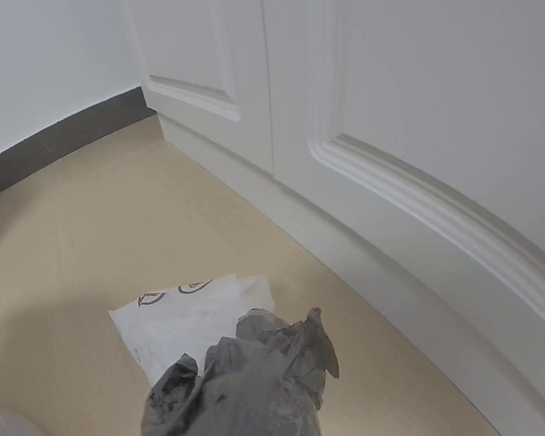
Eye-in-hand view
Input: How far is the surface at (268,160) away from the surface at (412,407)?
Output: 27.3 centimeters
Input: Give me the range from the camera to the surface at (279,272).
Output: 30.4 centimeters
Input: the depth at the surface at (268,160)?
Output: 28.1 centimeters
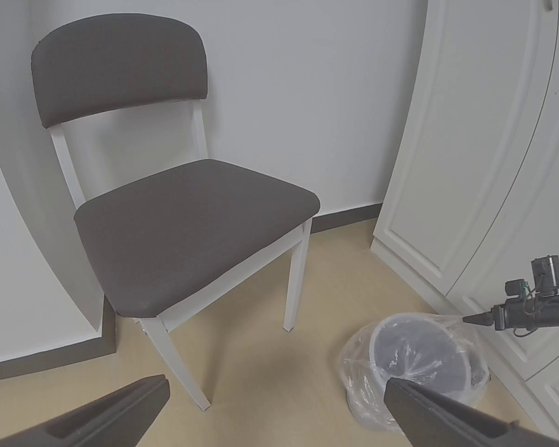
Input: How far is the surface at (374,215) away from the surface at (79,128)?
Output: 133.2 centimeters
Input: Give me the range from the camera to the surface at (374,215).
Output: 130.0 centimeters
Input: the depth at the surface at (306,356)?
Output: 60.6 centimeters
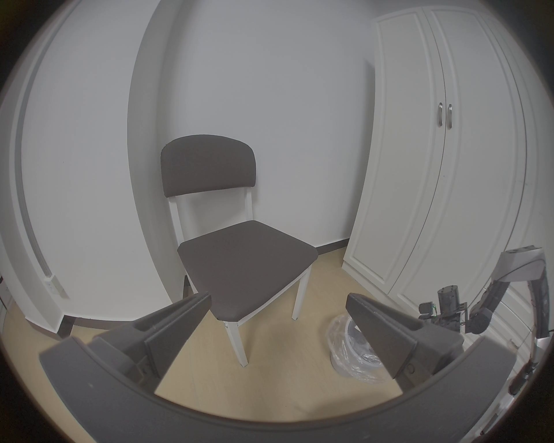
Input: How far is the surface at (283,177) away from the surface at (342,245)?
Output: 90.5 centimeters
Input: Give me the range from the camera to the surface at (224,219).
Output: 76.1 centimeters
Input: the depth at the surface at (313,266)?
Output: 109.4 centimeters
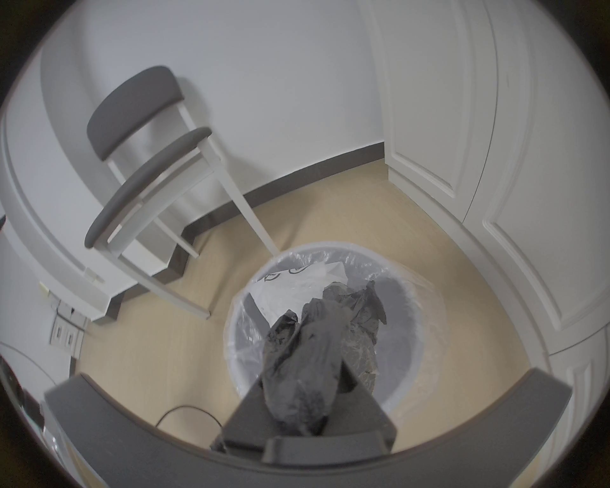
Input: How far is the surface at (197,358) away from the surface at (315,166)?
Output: 93.2 centimeters
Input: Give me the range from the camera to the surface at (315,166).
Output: 77.3 centimeters
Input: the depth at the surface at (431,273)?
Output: 37.3 centimeters
